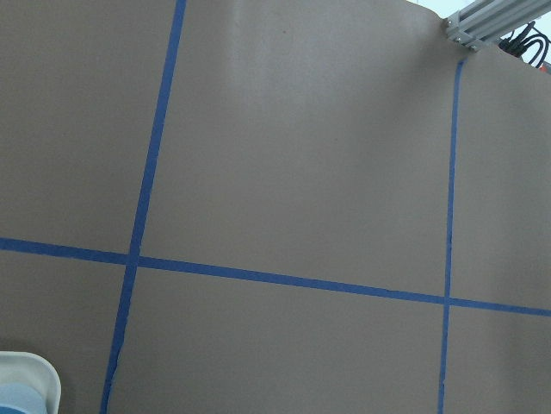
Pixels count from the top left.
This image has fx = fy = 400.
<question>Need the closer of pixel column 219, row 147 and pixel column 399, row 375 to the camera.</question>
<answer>pixel column 219, row 147</answer>
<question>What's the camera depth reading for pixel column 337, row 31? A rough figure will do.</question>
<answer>20 inches</answer>
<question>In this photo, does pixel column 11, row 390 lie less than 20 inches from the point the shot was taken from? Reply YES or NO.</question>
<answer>YES</answer>
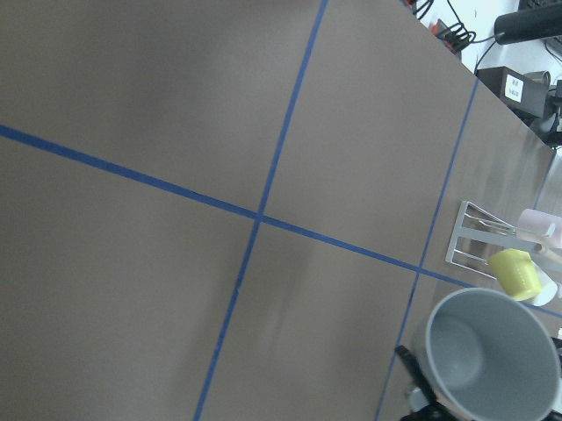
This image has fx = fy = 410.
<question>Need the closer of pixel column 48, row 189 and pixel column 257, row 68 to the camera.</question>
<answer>pixel column 48, row 189</answer>
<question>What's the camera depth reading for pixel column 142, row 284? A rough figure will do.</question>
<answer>19 inches</answer>
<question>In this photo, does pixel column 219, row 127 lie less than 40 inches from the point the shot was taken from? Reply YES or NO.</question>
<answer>YES</answer>
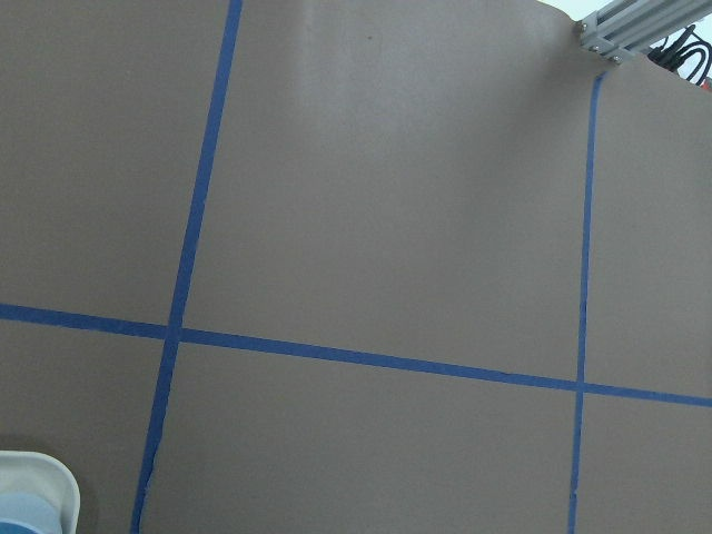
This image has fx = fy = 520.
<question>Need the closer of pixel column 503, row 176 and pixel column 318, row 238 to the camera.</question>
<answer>pixel column 318, row 238</answer>
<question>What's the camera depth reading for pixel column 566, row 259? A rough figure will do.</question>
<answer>21 inches</answer>
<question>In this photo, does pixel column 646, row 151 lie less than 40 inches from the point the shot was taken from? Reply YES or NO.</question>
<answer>YES</answer>
